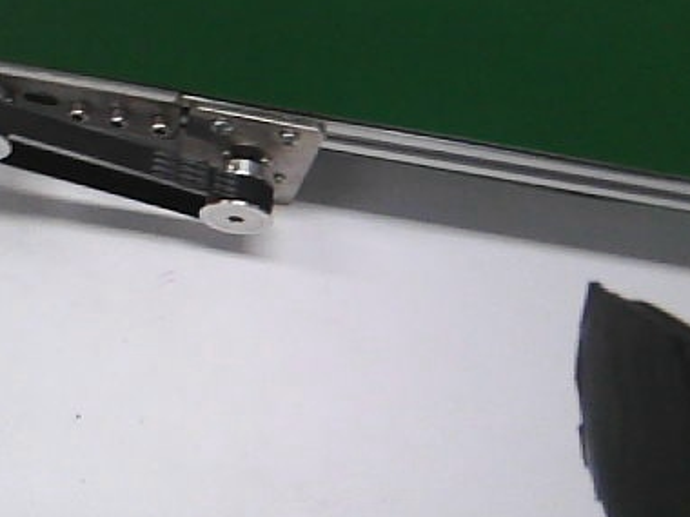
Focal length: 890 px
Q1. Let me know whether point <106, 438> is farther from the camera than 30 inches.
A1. no

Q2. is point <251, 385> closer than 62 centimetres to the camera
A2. yes

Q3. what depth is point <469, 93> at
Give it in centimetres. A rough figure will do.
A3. about 33 centimetres

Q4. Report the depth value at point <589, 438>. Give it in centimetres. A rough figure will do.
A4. about 11 centimetres

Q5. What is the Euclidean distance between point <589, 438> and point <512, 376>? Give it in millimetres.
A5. about 265 millimetres

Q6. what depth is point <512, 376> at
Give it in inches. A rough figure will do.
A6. about 14 inches

